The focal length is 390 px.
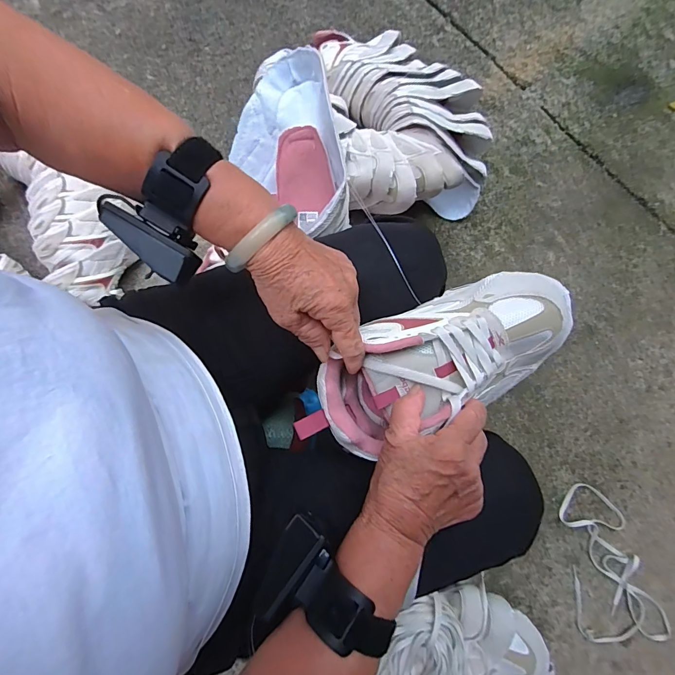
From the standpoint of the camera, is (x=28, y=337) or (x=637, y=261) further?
(x=637, y=261)

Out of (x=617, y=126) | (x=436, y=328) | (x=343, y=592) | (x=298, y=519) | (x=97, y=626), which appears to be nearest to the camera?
(x=97, y=626)

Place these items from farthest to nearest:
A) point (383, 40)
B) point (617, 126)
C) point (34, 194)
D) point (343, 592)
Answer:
point (617, 126) → point (383, 40) → point (34, 194) → point (343, 592)

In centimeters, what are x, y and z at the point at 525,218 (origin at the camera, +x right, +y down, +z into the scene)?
(43.1, -27.4, 88.9)

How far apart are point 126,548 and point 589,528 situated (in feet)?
2.74

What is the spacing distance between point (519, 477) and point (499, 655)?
1.342 feet

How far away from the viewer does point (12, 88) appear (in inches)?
8.47

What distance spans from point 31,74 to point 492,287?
35.9 cm

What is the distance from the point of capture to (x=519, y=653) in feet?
1.91

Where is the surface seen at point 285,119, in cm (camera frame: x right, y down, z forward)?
(-6.1, -25.3, 45.1)

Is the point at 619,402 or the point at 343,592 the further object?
the point at 619,402

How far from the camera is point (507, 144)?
0.94 metres

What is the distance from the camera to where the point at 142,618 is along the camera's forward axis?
0.20 m

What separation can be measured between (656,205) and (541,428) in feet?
1.95

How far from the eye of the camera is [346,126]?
790mm

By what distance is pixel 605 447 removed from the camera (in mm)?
778

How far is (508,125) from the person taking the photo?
0.95 meters

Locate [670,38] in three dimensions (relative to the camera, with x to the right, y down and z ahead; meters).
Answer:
(0.860, -0.772, 1.001)

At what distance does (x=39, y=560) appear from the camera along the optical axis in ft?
0.56

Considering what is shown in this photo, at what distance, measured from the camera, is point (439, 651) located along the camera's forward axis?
53.3cm

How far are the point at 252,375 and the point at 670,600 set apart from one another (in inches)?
35.73

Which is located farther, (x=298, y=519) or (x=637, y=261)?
(x=637, y=261)

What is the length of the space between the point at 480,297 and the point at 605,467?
0.65 m
